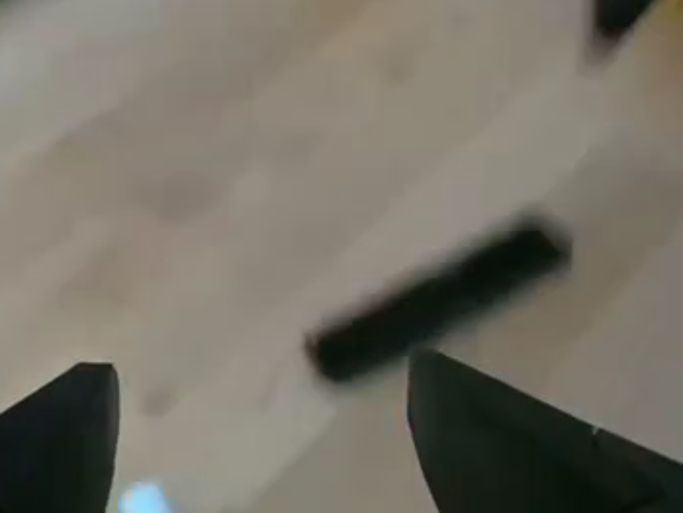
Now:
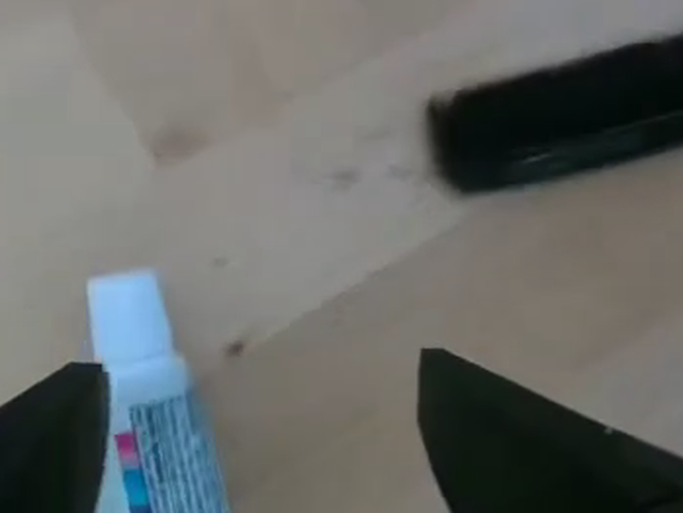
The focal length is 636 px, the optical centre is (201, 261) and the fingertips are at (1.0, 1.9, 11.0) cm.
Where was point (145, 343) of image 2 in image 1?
out of view
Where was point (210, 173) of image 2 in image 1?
[185, 414]
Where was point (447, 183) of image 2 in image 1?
[327, 380]
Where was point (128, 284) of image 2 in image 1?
[144, 492]
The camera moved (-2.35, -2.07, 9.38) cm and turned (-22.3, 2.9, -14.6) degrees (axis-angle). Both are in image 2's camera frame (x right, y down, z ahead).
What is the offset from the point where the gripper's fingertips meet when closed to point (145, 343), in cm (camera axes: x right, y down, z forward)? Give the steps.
Match in image 1: out of view, so can't triangulate
Depth by eye ≈ 13.1 cm
Right of the camera = (x − centre x) × depth / focal length = (145 − 201) × 13.1 / 636 = -1.2 cm
Down from the camera = (y − centre y) × depth / focal length = (343 − 261) × 13.1 / 636 = 1.7 cm
Offset = (right, down, depth) − fingertips = (-1.2, 1.7, 13.1) − (1.0, 1.9, 11.0) = (-2.2, -0.2, 2.1) cm
Between the fingers? no
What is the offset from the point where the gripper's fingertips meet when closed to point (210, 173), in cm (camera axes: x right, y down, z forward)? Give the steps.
Match in image 1: (185, 414)
Lens distortion: small
With the camera's turn undone = (185, 414) rotated by (22.3, -2.9, 14.6) degrees = (147, 152)
Shift in x = 147 − 210 = -63 px
Pixels from centre = 147 − 201 = -54 px
Depth = (focal length × move right − pixels from centre × move ahead) / shift = (636 × (-2.35) − (-54) × 9.38) / (-63) = (-1494.6 − (-506.52)) / (-63) = -988.08 / (-63) = 15.7 cm
Right of the camera = (x − centre x) × depth / focal length = (210 − 201) × 15.7 / 636 = 0.2 cm
Down from the camera = (y − centre y) × depth / focal length = (173 − 261) × 15.7 / 636 = -2.2 cm
Offset = (right, down, depth) − fingertips = (0.2, -2.2, 15.7) − (1.0, 1.9, 11.0) = (-0.8, -4.1, 4.7) cm
Between the fingers? no
